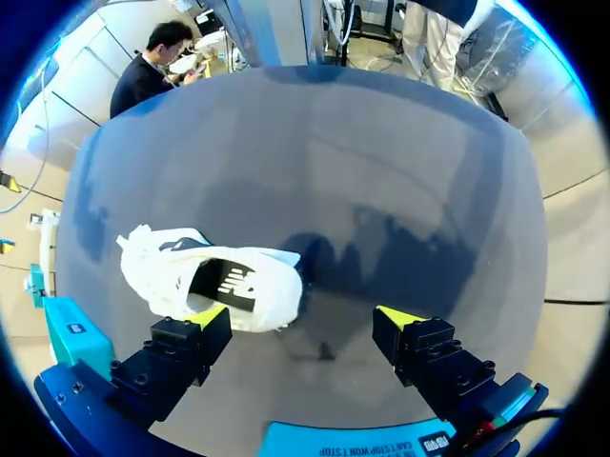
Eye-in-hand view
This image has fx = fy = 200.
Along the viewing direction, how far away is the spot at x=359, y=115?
About 270 mm from the camera.

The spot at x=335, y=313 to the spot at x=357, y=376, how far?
It comes to 102 mm.

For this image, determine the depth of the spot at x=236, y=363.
Approximately 232 mm.

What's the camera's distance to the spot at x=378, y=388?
Approximately 206 mm.

